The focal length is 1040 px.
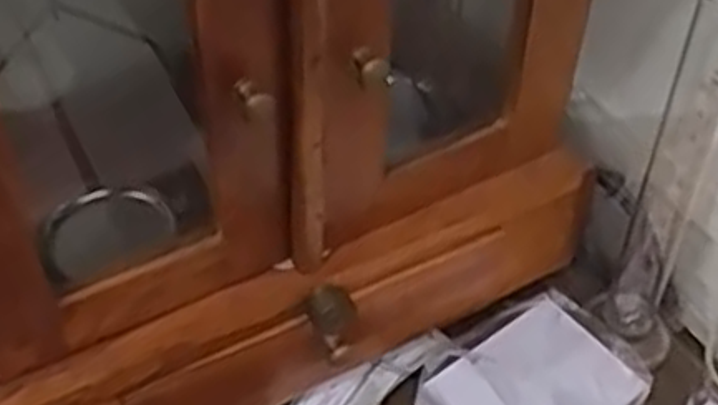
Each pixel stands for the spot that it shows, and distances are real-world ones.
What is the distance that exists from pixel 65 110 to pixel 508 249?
0.279 metres

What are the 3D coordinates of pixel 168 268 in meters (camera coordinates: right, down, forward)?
(-0.095, 0.032, 0.517)

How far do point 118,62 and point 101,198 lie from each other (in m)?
0.081

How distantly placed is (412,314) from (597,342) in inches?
4.79

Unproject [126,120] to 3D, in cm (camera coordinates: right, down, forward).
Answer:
(-14.4, -5.1, 64.3)

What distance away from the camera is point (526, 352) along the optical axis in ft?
2.069

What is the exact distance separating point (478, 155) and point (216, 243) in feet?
0.538

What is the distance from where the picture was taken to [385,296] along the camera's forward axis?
23.42 inches

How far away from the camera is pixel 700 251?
0.632 metres

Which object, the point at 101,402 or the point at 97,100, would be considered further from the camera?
the point at 97,100

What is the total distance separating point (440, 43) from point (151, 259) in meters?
0.272

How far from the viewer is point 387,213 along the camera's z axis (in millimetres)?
586

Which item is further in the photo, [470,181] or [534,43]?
[470,181]

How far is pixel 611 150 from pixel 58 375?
35.1 centimetres

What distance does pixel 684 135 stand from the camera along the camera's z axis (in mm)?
579

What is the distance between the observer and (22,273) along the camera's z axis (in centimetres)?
46.2

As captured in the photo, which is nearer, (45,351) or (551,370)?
(45,351)

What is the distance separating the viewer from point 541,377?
612mm

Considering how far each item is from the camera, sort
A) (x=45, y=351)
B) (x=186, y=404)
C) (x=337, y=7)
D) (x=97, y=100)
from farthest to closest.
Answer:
(x=97, y=100), (x=186, y=404), (x=45, y=351), (x=337, y=7)

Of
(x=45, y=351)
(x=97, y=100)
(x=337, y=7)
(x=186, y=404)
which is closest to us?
(x=337, y=7)

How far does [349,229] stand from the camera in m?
0.576

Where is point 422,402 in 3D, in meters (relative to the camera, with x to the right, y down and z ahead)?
(0.038, 0.120, 0.635)

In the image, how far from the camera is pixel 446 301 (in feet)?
2.089
